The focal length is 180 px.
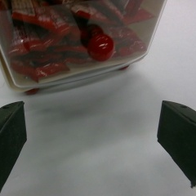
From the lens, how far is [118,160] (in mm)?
125

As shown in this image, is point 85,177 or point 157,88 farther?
point 157,88

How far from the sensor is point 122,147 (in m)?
0.131

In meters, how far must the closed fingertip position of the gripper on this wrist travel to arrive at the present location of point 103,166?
0.040

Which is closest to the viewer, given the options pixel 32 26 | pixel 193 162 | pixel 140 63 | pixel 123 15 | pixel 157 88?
pixel 193 162

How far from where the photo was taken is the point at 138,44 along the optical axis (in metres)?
0.150

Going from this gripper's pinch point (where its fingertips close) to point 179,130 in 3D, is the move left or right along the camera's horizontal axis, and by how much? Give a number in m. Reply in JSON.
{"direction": "right", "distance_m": 0.039}

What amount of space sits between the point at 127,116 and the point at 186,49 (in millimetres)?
127

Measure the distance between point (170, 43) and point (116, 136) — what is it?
147 millimetres

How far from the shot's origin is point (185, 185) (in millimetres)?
119

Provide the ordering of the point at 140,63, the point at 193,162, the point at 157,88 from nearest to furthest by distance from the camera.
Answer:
the point at 193,162 → the point at 157,88 → the point at 140,63

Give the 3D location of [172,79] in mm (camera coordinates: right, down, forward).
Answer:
(72, -18, 183)

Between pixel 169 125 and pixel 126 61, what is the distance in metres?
0.082

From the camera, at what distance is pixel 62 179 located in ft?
0.370

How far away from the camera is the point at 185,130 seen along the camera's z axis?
0.261 ft

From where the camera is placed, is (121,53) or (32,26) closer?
(32,26)

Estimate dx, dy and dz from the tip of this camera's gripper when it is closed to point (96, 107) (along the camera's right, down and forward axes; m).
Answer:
(0.002, 0.000, 0.039)

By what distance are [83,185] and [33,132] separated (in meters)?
0.054

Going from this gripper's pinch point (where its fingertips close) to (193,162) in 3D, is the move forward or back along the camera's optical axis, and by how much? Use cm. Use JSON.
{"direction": "back", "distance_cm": 3.9}

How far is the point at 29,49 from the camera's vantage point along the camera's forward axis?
4.44 inches

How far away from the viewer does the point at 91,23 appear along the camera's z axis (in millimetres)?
120

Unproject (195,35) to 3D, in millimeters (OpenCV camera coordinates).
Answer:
(123, -80, 239)

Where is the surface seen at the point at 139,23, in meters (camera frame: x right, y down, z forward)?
(0.031, -0.056, 0.137)

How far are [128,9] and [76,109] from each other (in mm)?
85

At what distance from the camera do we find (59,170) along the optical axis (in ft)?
0.380

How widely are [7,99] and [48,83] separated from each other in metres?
0.044

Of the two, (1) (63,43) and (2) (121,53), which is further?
(2) (121,53)
